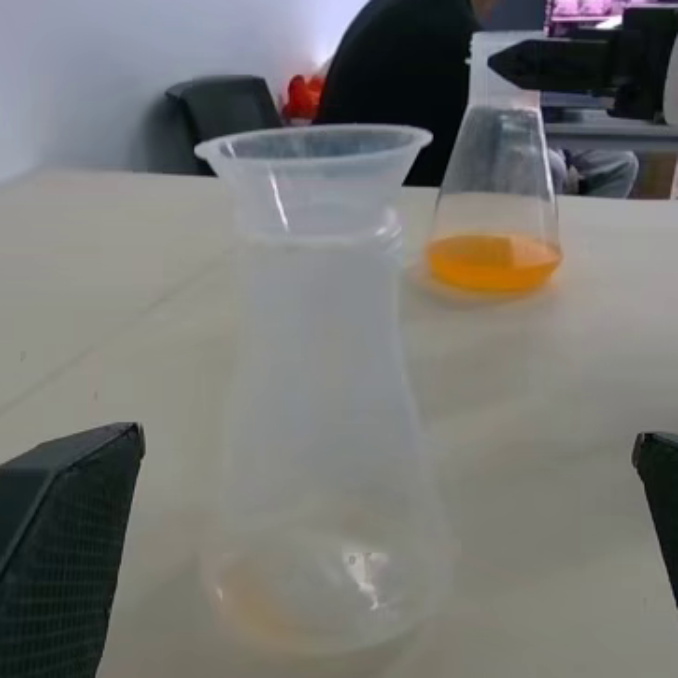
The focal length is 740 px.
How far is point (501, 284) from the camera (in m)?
0.455
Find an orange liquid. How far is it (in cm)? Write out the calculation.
Pixel: (464, 262)
Edges: (428, 264), (559, 264)
Apparent span = 559 − 428 = 131 px
Real span ≈ 8.1 cm
Depth = focal length × real span ÷ apparent span = 740 × 8.1 ÷ 131 = 45.8 cm
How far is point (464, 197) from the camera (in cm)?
44.1
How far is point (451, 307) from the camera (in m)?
0.464
